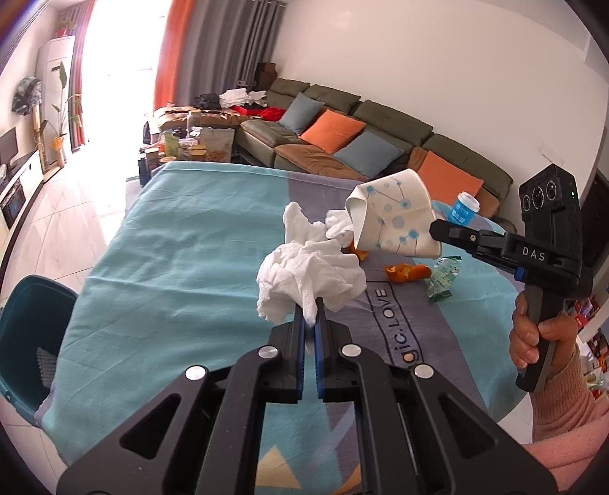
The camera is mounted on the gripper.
Q: distance camera the squashed paper cup at column 392, row 213
A: 21.4 centimetres
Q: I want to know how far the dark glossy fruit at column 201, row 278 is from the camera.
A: This photo doesn't show any dark glossy fruit.
Q: Where along the depth axis is the point at column 236, row 116, counting from the camera?
A: 198.5 centimetres
Q: Along the viewing direction, how far away is the point at column 404, row 100?
A: 155.3 centimetres
Q: Please report the distance between the lens and the sofa at column 392, row 120.
A: 155.5 centimetres
Q: Tell me how far into the scene the crumpled white tissue at column 308, row 267 sits, measured from the camera.
A: 12.3 centimetres
